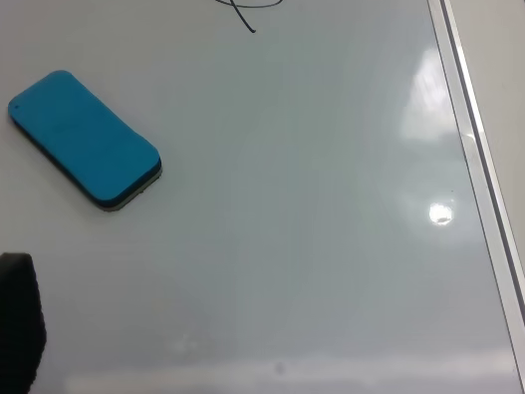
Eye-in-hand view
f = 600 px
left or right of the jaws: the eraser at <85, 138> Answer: Left.
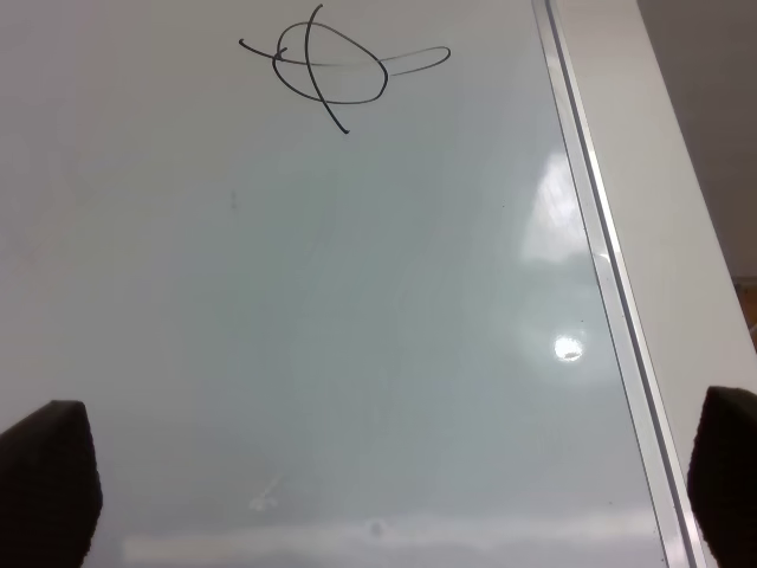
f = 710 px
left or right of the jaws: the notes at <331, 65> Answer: Left.
